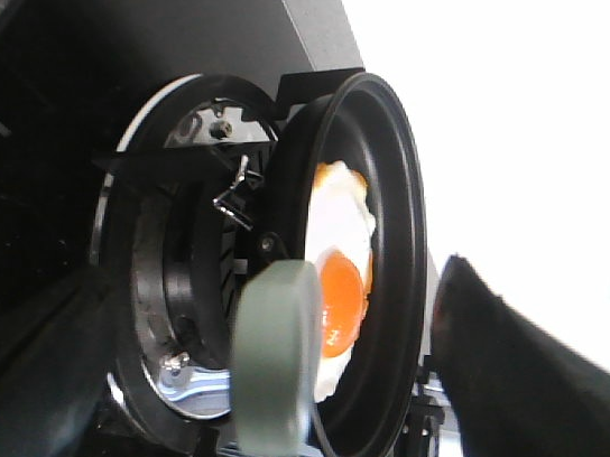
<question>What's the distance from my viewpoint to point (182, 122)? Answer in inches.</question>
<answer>Estimated at 9.1 inches.</answer>
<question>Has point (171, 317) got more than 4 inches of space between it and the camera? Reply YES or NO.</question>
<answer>YES</answer>
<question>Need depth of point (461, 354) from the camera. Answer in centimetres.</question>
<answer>It's about 9.8 centimetres away.</answer>
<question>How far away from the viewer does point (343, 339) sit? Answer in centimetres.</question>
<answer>That's 24.0 centimetres.</answer>
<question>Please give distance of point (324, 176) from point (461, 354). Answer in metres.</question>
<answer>It's about 0.142 metres.</answer>
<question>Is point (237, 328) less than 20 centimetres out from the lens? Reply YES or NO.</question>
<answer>YES</answer>
